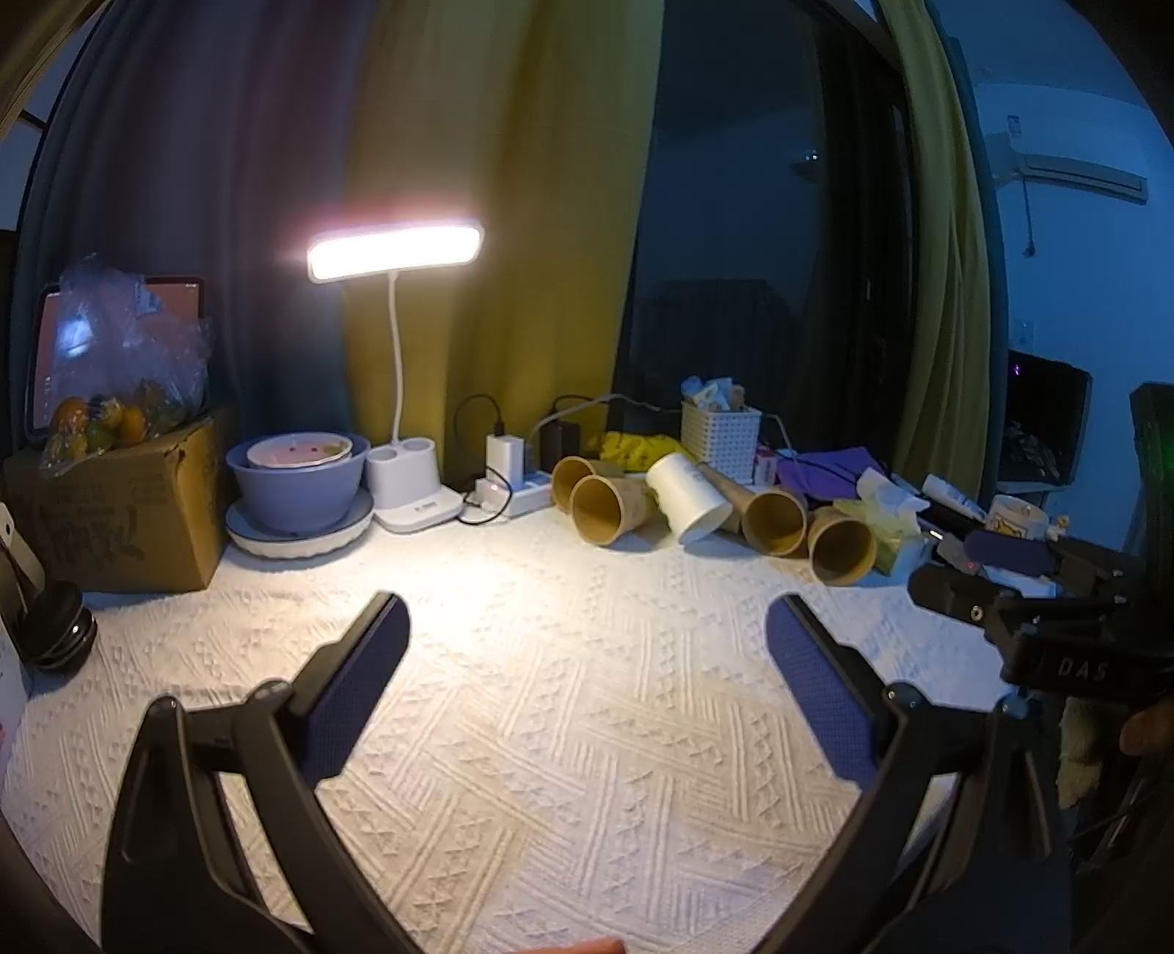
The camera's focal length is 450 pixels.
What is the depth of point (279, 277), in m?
0.383
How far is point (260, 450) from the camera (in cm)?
39.2
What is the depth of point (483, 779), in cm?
19.5
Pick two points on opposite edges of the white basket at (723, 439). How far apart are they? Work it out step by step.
Real size ~ 11.8 cm
Edges: (681, 439), (756, 446)
Size in pixels = sqrt((756 - 681)**2 + (446 - 439)**2) = 75 px
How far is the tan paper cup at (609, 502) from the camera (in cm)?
48.9
